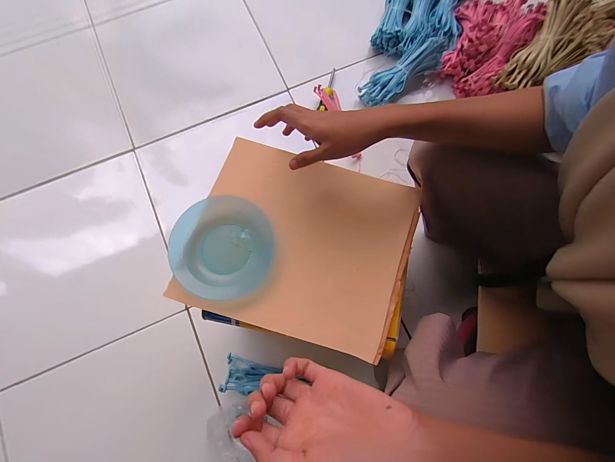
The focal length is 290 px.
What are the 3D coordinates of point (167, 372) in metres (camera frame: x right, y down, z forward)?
(-0.310, 0.313, 0.648)

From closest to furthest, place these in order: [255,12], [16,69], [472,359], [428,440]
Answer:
[428,440], [472,359], [16,69], [255,12]

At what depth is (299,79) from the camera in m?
1.38

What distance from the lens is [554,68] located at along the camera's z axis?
1.839 ft

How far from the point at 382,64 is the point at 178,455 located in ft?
3.23

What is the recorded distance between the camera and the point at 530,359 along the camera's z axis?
329mm

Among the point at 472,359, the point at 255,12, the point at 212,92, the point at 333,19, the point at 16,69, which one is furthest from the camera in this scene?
the point at 212,92

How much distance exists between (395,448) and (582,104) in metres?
0.32

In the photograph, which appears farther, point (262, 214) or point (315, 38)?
point (315, 38)

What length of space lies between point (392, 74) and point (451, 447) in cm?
69.0

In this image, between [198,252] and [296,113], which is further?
[198,252]

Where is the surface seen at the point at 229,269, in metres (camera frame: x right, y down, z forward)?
(-0.102, 0.050, 0.379)

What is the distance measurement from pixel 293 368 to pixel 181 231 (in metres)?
0.23

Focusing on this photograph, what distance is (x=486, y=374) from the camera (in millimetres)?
287

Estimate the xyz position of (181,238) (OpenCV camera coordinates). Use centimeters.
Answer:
(-15.9, 0.9, 36.7)

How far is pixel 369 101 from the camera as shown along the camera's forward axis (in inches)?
26.58

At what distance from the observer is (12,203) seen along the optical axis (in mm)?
637

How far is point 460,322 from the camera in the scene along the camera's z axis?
1.934 ft

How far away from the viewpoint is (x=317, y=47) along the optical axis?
4.023ft

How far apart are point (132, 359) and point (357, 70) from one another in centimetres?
85.2

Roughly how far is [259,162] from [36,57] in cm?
82.5

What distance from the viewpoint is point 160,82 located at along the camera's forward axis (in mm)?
1320

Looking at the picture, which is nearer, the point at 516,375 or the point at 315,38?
the point at 516,375
